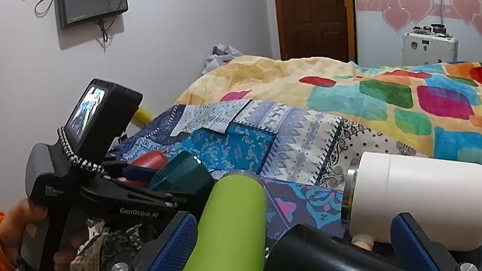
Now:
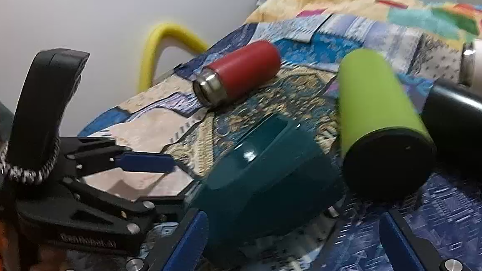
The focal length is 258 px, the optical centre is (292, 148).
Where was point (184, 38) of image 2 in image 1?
hidden
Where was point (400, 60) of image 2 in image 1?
[315, 152]
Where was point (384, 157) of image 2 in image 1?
out of view
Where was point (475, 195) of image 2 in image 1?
out of view
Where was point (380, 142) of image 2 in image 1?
out of view
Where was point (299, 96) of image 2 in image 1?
hidden
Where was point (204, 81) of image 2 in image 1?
hidden
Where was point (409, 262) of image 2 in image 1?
on the gripper
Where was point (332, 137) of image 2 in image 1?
out of view
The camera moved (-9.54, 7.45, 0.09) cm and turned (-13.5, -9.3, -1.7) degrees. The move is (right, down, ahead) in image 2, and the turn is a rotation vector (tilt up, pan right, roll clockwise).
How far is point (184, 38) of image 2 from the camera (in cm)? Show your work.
Match in image 1: hidden, so can't triangulate
Depth ≈ 125.0 cm
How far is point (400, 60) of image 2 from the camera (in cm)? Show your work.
Match in image 1: (315, 152)
Lens distortion: too large to triangulate
Depth ≈ 47.6 cm
